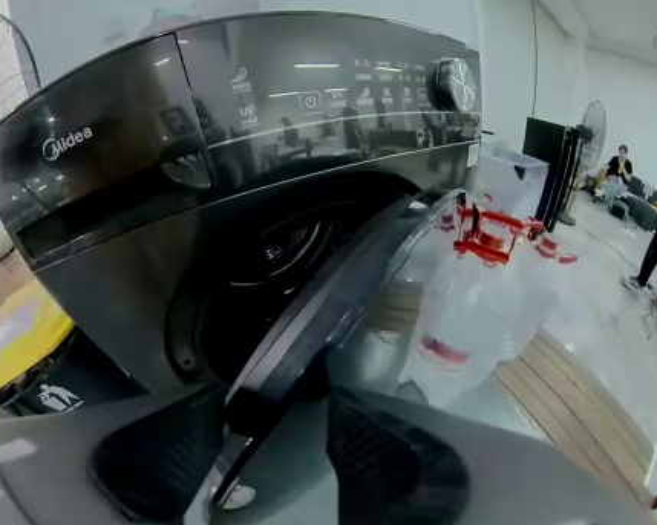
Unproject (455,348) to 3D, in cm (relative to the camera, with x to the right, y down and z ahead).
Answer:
(30.7, 19.6, 51.4)

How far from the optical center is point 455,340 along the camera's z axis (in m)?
0.501

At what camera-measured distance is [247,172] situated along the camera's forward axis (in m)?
0.172

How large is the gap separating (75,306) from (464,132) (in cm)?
50.9

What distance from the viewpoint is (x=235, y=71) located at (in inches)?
5.14

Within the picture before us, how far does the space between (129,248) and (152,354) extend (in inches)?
5.89

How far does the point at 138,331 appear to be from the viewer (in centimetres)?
19.4

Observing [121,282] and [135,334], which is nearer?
[121,282]

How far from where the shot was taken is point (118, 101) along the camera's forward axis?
3.94 inches

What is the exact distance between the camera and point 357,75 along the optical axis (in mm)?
175

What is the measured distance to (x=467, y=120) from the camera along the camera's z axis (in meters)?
0.277

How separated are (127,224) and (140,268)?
0.044m

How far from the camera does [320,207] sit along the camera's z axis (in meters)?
0.220

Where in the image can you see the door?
[326,302]

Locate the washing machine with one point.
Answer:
(251, 104)

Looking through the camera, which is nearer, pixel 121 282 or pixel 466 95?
pixel 121 282

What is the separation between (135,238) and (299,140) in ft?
0.525

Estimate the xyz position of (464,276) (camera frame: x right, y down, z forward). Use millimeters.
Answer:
(273, 25, 447)

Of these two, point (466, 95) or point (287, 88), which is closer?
point (287, 88)
